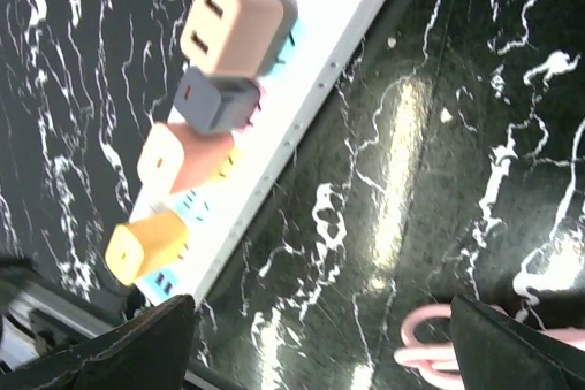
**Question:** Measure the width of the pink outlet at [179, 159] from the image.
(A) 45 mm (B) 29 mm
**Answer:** A

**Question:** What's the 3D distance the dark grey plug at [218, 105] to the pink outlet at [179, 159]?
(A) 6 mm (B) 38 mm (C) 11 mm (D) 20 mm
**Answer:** B

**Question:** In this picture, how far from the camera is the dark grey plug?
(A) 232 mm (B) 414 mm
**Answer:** A

